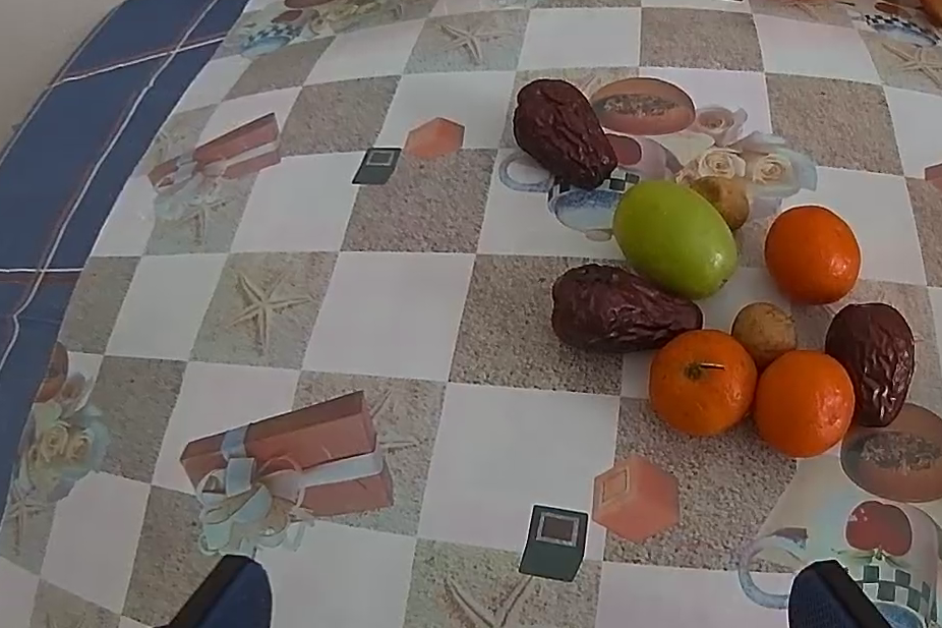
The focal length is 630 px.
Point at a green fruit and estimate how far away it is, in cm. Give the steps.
Position in the image: (674, 237)
Endpoints: (620, 200), (730, 274)
Apparent size = sqrt((730 - 620)^2 + (274 - 200)^2) = 133 px
Real size: about 4.9 cm
Distance = focal length * real size / apparent size = 630 * 4.9 / 133 = 23.2 cm
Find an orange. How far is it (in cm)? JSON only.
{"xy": [810, 251], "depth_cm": 21.0}
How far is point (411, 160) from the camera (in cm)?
29.3
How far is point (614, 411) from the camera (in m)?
0.226
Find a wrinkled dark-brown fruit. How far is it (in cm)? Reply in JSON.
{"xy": [872, 343], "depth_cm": 19.3}
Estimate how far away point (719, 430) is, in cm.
20.1
